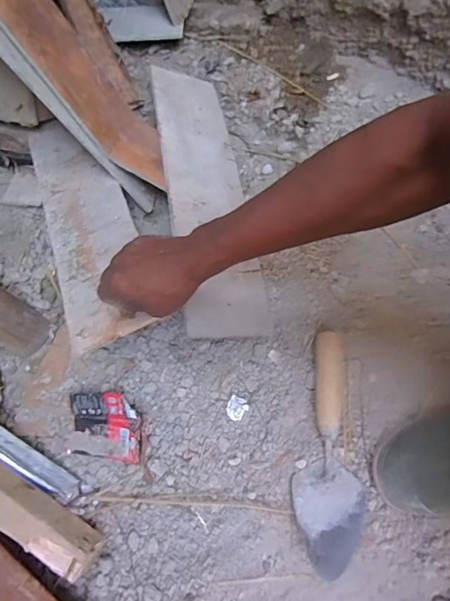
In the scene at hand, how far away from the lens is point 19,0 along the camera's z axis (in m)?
0.516

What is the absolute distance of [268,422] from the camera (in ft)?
1.896

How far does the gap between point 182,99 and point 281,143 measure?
187 mm

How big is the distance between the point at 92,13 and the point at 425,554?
0.907 m

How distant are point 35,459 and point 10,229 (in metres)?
0.373

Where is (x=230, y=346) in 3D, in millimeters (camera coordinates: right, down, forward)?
(8, 65, 613)

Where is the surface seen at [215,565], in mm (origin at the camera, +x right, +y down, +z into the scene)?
(-12, 319, 519)

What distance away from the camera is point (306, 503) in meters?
0.525

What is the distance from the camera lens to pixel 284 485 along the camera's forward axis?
55.0 cm

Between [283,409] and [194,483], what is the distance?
0.150 meters

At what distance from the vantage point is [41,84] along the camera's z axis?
20.94 inches

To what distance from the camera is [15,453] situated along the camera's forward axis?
52.2 centimetres

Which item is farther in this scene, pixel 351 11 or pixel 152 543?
pixel 351 11

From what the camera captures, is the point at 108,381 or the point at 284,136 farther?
the point at 284,136

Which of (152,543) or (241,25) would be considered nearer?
(152,543)

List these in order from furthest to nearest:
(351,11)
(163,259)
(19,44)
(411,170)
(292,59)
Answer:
(292,59)
(351,11)
(19,44)
(163,259)
(411,170)

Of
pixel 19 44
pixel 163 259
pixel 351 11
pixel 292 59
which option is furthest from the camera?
pixel 292 59

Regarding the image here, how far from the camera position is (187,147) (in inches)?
27.06

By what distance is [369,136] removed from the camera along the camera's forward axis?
13.32 inches

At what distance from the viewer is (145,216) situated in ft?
2.283

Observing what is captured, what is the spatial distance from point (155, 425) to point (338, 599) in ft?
0.974

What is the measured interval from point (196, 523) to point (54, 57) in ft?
2.032

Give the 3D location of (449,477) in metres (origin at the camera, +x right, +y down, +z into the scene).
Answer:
(0.258, 0.203, 0.498)
